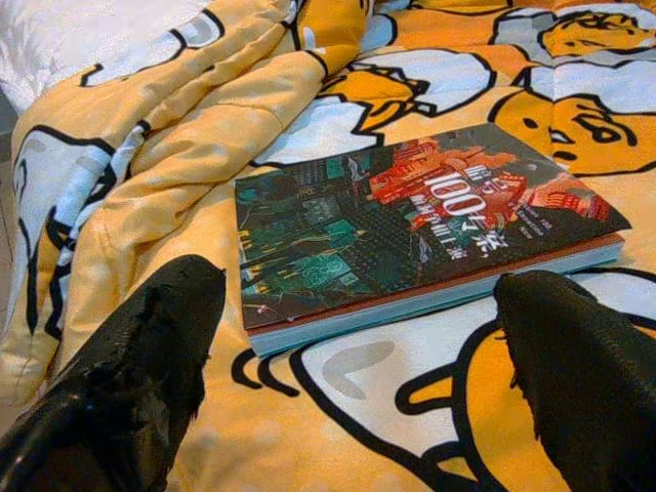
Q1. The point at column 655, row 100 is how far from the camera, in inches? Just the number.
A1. 13.4

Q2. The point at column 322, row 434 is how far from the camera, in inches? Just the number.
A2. 6.9

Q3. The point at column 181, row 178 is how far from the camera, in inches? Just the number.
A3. 10.8

